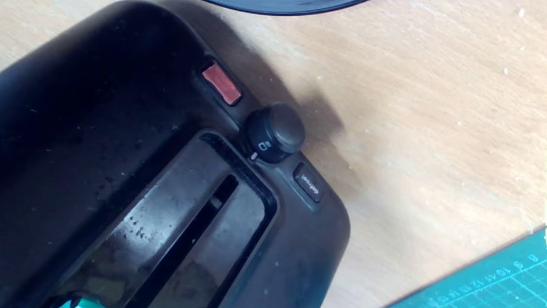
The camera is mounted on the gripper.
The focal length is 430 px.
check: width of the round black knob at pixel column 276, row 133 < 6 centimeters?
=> yes
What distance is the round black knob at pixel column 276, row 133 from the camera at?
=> 27.6 centimeters
